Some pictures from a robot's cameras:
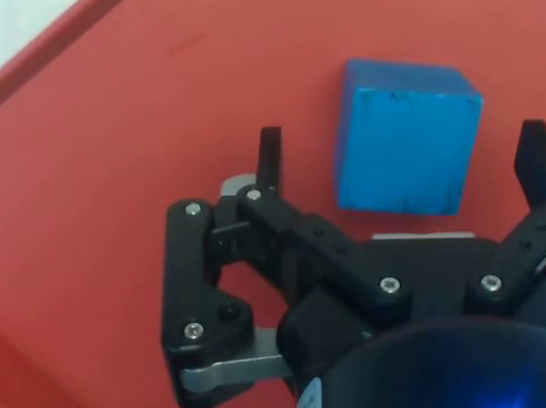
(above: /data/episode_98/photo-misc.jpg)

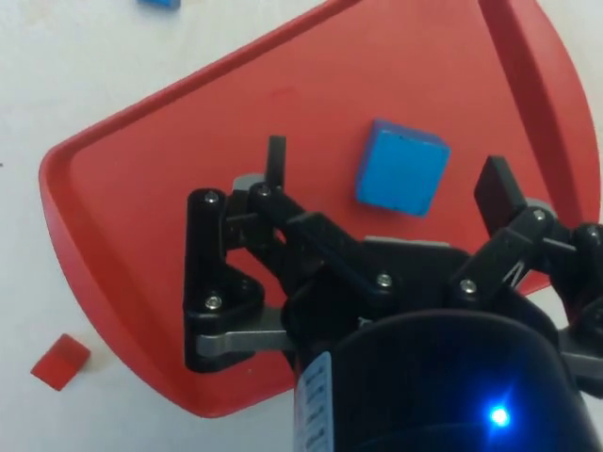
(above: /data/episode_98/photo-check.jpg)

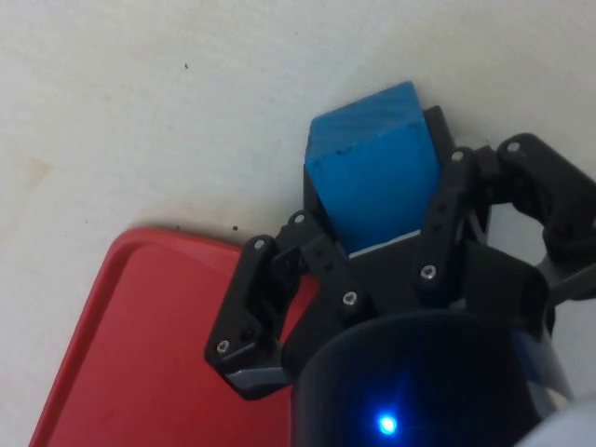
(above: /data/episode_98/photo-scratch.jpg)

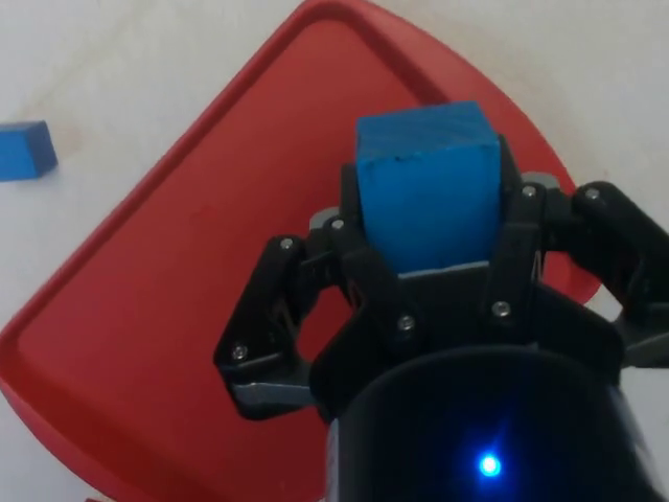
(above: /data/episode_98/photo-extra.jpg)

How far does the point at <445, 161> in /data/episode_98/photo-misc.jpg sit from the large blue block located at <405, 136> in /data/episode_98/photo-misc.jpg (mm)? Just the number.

19

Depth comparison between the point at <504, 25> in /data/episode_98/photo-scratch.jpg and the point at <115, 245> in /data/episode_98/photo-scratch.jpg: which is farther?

point at <115, 245> in /data/episode_98/photo-scratch.jpg

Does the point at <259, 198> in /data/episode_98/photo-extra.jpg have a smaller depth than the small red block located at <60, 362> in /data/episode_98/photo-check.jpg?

Yes.

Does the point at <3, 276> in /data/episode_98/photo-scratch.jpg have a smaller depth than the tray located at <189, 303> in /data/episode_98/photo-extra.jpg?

Yes.

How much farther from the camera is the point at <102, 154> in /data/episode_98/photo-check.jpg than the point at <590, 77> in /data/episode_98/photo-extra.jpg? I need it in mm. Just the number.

65

